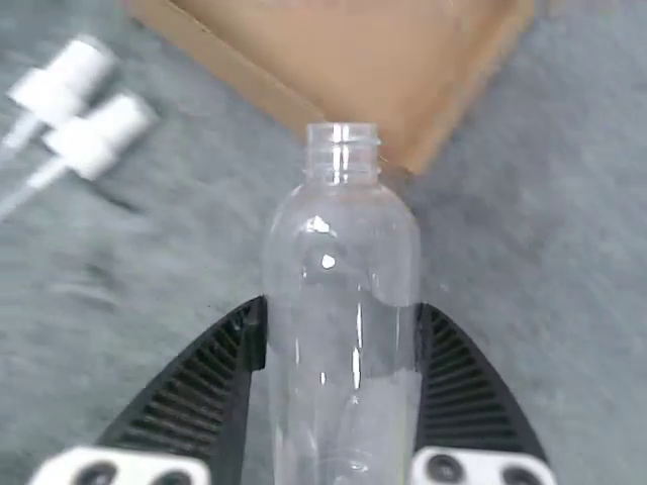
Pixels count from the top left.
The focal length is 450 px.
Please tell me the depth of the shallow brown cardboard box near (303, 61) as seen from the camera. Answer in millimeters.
Maybe 238 millimeters.

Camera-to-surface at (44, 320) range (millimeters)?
It's 212 millimeters away.

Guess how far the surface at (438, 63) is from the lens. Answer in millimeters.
Approximately 247 millimeters.

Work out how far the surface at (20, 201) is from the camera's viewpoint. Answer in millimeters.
210 millimeters or so.

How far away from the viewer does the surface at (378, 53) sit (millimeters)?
243 millimeters, roughly.

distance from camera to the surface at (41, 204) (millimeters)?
Approximately 211 millimeters.

